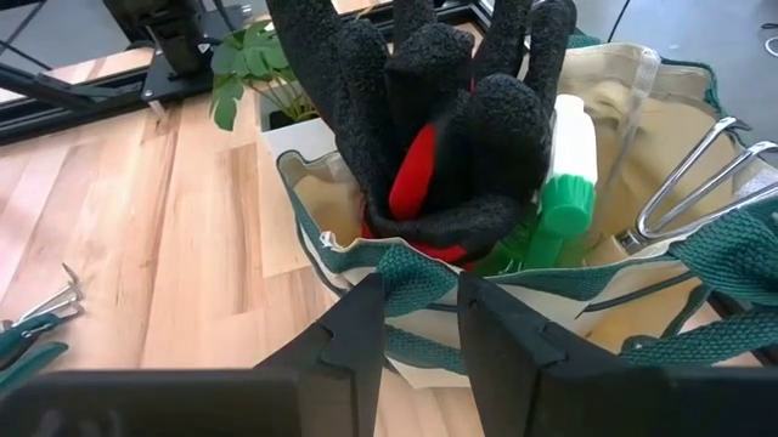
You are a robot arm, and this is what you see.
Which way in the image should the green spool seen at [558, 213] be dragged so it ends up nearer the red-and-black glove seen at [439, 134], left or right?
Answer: left
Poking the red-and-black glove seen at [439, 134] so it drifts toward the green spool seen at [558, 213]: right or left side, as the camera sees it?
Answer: left
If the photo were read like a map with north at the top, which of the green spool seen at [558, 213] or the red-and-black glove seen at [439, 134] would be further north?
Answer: the red-and-black glove
